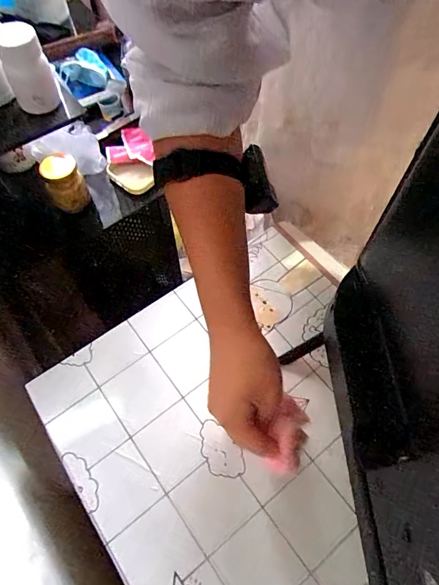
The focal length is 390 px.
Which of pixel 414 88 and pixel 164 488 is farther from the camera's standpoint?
pixel 164 488

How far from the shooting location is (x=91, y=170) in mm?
612

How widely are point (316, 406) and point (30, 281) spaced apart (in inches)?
21.10

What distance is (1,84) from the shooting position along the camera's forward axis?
0.354 metres

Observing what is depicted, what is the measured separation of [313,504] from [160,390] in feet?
0.728

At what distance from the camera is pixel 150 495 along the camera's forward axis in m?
0.446

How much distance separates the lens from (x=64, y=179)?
1.740 ft

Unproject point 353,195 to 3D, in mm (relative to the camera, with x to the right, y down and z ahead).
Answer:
(210, -151, 609)

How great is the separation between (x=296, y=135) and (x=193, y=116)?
0.862ft

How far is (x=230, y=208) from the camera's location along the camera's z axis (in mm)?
370

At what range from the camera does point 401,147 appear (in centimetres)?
48.5

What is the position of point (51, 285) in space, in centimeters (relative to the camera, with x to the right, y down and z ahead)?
(-32.7, -1.3, 76.3)

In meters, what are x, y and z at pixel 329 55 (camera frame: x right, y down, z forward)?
(0.127, -0.272, 0.448)

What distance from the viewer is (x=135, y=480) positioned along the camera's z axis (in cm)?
45.3

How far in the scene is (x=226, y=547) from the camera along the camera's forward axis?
0.422 meters

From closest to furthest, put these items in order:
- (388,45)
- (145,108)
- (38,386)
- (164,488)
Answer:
1. (145,108)
2. (388,45)
3. (164,488)
4. (38,386)

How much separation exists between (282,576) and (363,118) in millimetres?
516

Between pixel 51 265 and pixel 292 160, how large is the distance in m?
0.488

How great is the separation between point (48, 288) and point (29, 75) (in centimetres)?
48.0

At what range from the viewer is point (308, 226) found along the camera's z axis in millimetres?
701

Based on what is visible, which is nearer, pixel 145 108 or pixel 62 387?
pixel 145 108

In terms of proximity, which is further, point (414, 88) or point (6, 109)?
point (414, 88)

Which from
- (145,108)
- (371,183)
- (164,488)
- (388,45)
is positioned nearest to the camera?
(145,108)
